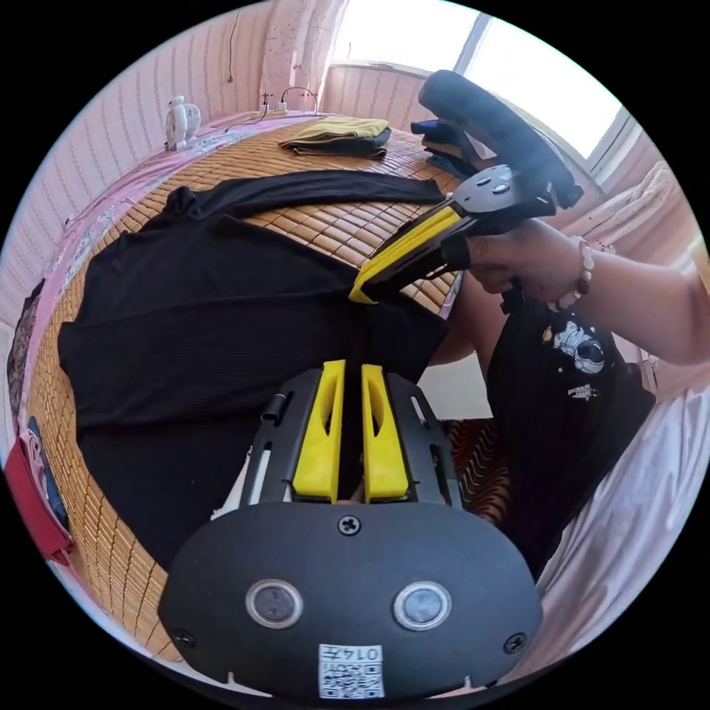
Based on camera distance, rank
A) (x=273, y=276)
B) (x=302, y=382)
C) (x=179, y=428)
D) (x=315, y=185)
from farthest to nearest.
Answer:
(x=315, y=185), (x=273, y=276), (x=179, y=428), (x=302, y=382)

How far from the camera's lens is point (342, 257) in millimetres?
238

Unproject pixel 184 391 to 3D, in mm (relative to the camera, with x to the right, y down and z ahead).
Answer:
(-173, 29, 163)

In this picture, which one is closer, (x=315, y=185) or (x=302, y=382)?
(x=302, y=382)

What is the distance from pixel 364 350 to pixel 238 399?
12.9 centimetres

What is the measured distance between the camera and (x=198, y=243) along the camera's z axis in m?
0.21

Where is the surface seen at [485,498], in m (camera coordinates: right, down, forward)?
(0.170, 0.180, 0.211)

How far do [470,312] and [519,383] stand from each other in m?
0.14

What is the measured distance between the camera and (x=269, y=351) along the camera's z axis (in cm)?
18.8

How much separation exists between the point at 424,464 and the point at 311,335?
0.16 m

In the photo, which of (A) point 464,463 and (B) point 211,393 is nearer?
(B) point 211,393

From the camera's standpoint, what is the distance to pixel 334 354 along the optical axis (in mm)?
196

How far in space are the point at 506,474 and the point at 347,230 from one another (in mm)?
392

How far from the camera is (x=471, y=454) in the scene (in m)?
0.29

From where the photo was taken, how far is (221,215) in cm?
22.8

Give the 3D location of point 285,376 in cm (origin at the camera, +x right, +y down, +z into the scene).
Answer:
(-6.6, 1.3, 18.4)

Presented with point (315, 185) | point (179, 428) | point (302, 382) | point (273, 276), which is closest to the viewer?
point (302, 382)

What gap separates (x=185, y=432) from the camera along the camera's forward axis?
15.3cm

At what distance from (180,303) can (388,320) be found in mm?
247

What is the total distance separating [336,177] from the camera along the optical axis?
0.954ft

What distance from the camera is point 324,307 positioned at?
0.21 m

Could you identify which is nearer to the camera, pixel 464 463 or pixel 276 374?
pixel 276 374

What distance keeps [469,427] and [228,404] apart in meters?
0.37
